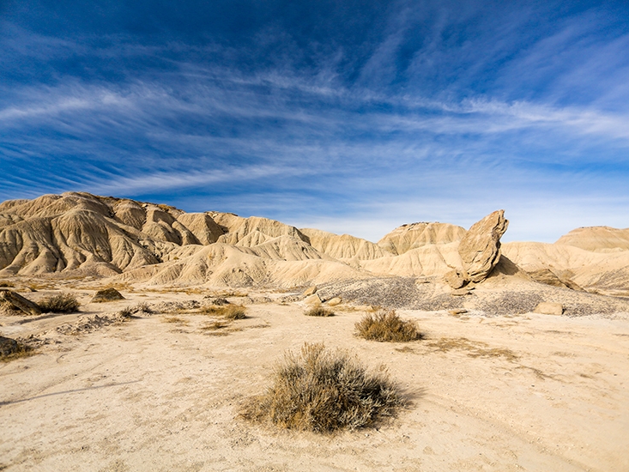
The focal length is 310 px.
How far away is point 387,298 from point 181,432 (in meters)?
17.8

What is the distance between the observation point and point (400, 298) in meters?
20.2

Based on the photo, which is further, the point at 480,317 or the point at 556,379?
the point at 480,317

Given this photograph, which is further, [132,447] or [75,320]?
[75,320]

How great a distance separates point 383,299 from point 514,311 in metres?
8.04

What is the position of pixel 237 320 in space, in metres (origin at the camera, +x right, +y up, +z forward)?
(-3.65, -4.05, 14.80)

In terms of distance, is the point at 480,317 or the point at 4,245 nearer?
the point at 480,317

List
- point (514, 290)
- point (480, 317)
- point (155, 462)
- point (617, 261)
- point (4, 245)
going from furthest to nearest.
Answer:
point (4, 245) > point (617, 261) > point (514, 290) > point (480, 317) > point (155, 462)

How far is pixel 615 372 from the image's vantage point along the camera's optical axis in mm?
6439

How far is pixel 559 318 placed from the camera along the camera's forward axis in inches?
500

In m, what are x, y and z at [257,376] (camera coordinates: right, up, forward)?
(-1.23, -3.09, 6.81)

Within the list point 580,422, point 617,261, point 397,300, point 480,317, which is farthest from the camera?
point 617,261

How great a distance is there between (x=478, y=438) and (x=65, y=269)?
213ft

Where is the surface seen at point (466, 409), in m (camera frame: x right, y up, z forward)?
(2.53, -2.89, 5.06)

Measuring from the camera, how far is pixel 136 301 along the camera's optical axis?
22.1 meters

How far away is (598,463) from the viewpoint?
11.8ft

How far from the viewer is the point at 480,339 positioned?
9.89 metres

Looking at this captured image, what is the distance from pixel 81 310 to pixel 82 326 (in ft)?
22.6

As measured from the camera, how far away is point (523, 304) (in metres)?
15.1

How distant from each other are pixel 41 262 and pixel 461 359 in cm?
6371

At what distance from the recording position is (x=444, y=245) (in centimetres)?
5413

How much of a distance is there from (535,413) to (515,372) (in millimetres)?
2045

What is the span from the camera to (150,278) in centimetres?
4554
